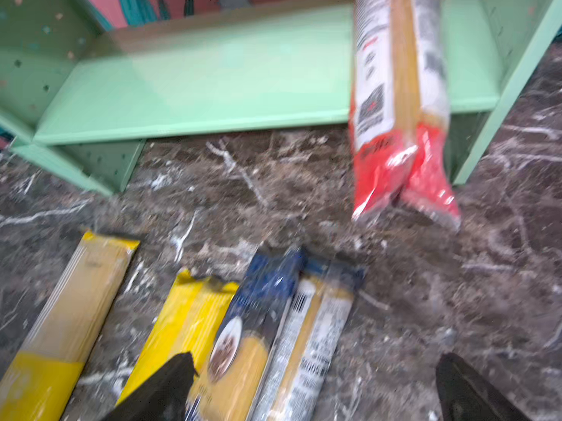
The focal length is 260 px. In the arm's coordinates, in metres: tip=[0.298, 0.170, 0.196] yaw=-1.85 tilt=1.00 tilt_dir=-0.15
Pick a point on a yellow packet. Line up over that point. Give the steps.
Yellow packet: pixel (24, 410)
Where the gripper would land: (348, 372)
Offset right in the image ≈ -0.331 m
Offset up in the image ≈ -0.029 m
Image right, in the arm's axes = (cos(yaw), sin(yaw)) = (cos(-1.85), sin(-1.85)) = (-0.276, -0.961)
Image up, in the arm's axes = (-sin(yaw), cos(yaw)) = (0.961, -0.276)
Move = offset right × image right + offset up × image up = -0.331 × (-0.276, -0.961) + (-0.029) × (0.961, -0.276) = (0.063, 0.326) m
New position = tip + move = (0.298, 0.170) + (0.063, 0.326) = (0.361, 0.496) m
Distance to move = √(0.063² + 0.326²) = 0.332 m
Lined up before the move (within 0.02 m)? 0.332 ≥ 0.02, so no
